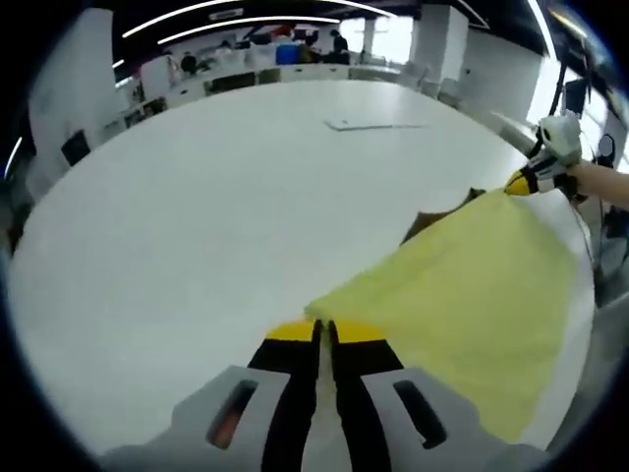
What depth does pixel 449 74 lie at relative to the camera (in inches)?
104.77

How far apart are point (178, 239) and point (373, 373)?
0.19 metres

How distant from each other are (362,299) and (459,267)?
9.4 centimetres

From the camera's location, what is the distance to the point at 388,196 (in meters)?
0.21

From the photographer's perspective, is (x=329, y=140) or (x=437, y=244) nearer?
(x=437, y=244)

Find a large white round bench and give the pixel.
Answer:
[197, 216]

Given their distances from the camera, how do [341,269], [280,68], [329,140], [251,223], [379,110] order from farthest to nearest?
[280,68] > [379,110] > [329,140] > [251,223] > [341,269]

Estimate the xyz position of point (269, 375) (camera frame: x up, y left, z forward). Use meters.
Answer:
(-0.053, 0.020, 0.062)

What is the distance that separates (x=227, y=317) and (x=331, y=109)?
45.2 centimetres

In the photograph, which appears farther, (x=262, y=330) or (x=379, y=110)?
(x=379, y=110)

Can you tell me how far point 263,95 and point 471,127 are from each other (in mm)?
691

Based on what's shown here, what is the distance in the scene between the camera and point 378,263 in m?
0.15

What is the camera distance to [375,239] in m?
0.17

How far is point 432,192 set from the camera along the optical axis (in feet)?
0.75

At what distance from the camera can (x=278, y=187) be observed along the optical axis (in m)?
0.22

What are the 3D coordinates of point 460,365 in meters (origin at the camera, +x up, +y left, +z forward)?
(-0.091, -0.093, 0.096)

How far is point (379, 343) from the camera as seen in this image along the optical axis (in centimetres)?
8.3

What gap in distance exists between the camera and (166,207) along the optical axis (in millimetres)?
190
